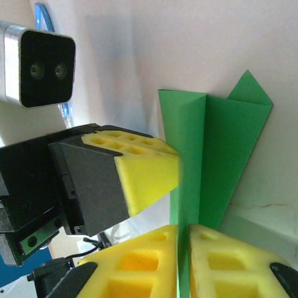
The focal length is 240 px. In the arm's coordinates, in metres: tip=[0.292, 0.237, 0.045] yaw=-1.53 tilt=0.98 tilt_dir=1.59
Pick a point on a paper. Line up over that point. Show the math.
Paper: at (215, 149)
Going straight down, the gripper lands at: (246, 204)
Offset right in the picture ≈ -0.020 m
Offset up in the picture ≈ 0.021 m
Picture right, in the arm's axes = (cos(yaw), sin(yaw)) = (cos(-1.53), sin(-1.53)) = (0.041, -0.999)
Picture up, in the arm's axes = (-sin(yaw), cos(yaw)) = (0.999, 0.041)
Move = offset right × picture right + offset up × picture up = -0.020 × (0.041, -0.999) + 0.021 × (0.999, 0.041) = (0.020, 0.021) m
Goal = tip + move = (0.292, 0.237) + (0.020, 0.021) = (0.312, 0.258) m
Distance to move = √(0.020² + 0.021²) = 0.029 m
Lined up already (within 0.02 m)? 0.029 ≥ 0.02, so no
